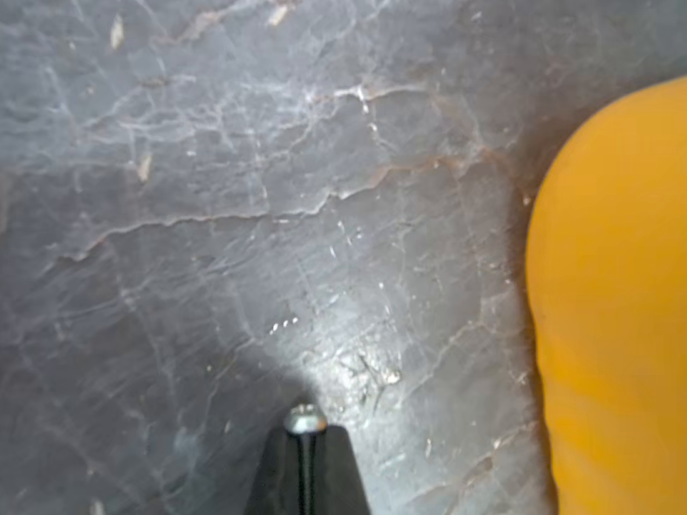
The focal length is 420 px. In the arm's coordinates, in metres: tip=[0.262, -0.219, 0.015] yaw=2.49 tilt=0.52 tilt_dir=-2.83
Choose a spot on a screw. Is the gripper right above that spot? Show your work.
Screw: at (305, 420)
Spot straight below the gripper: (300, 457)
Offset right in the image ≈ 0.002 m
Offset up in the image ≈ 0.008 m
Image right, in the arm's axes = (cos(yaw), sin(yaw)) = (cos(2.49), sin(2.49)) = (-0.795, 0.606)
Image up, in the arm's axes = (-sin(yaw), cos(yaw)) = (-0.606, -0.795)
Move = offset right × image right + offset up × image up = 0.002 × (-0.795, 0.606) + 0.008 × (-0.606, -0.795) = (-0.006, -0.005) m
New position = tip + move = (0.262, -0.219) + (-0.006, -0.005) = (0.256, -0.224) m
Distance to move = √((-0.006)² + (-0.005)²) = 0.008 m
Lined up (within 0.02 m)? 0.008 < 0.02, so yes
